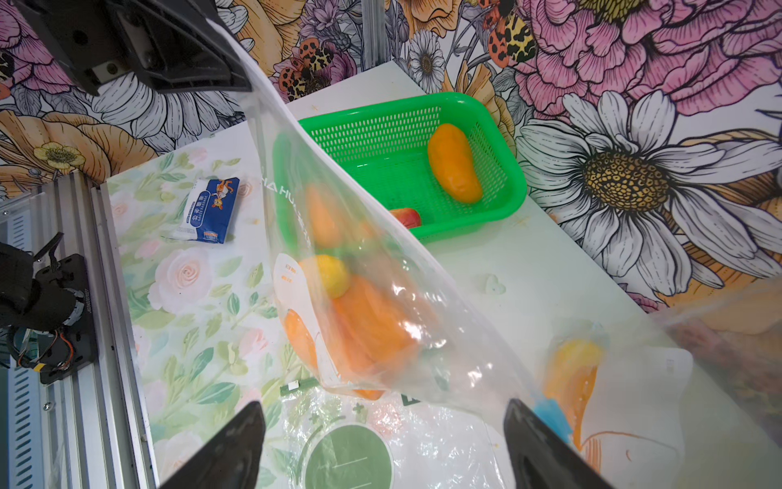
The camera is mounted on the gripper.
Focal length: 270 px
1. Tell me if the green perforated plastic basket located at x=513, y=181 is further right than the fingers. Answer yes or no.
Yes.
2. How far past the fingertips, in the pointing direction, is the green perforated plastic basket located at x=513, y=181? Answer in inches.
14.0 inches.
